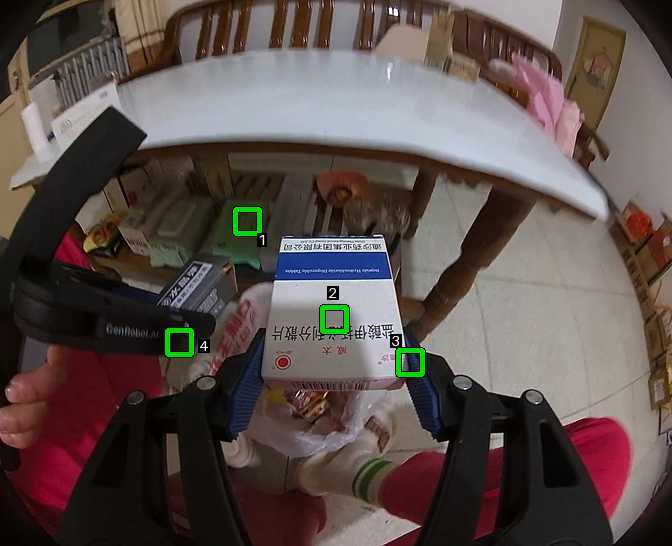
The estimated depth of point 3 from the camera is 0.094 meters.
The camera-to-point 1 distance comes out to 0.483 meters.
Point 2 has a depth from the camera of 0.114 meters.
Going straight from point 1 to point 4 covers 0.412 meters.
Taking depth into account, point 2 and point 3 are 0.039 meters apart.
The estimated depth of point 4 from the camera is 0.105 meters.
